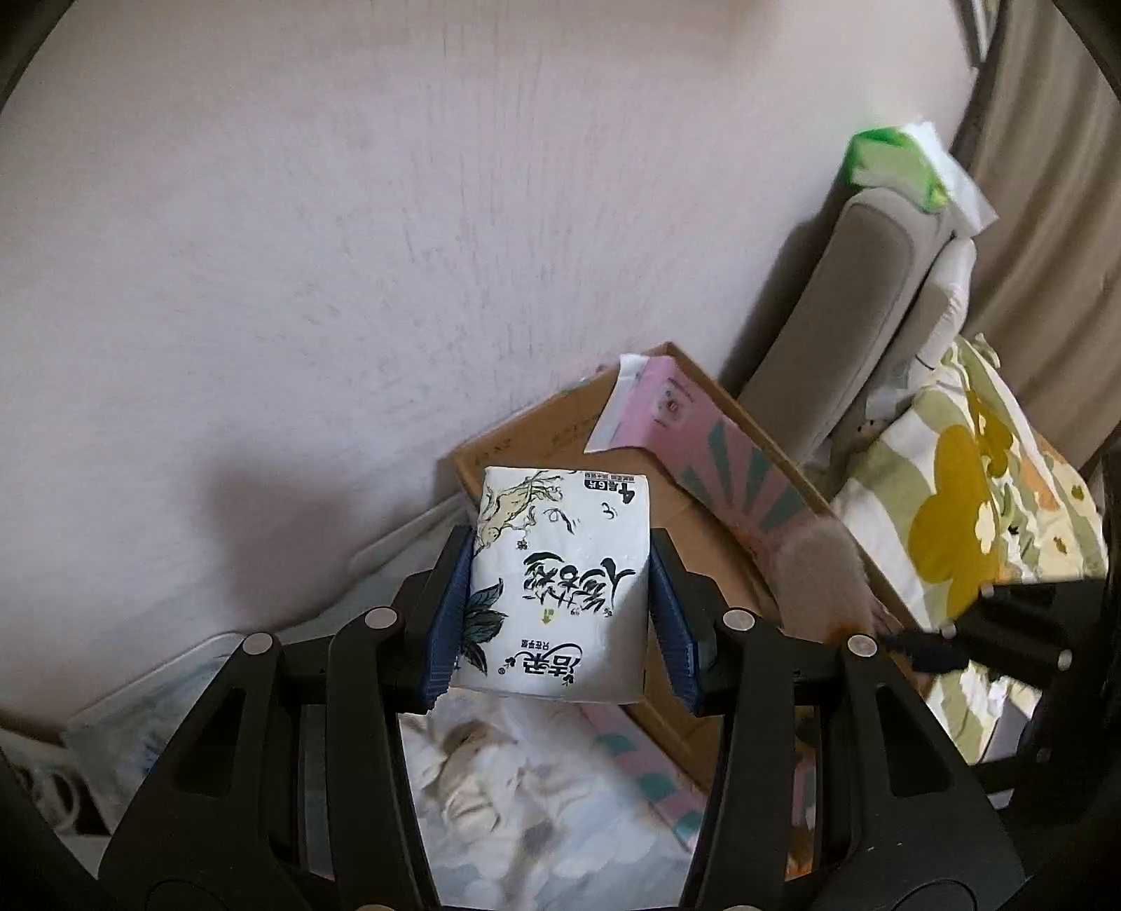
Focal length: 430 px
Input: Give the pixel coordinates of an open cardboard box.
Output: 689,514
Input: How wide does the white tissue pack at 561,582 measure?
Output: 4.5 centimeters
Input: From the camera, how far is the grey chair at 855,295?
Output: 32.5 centimeters
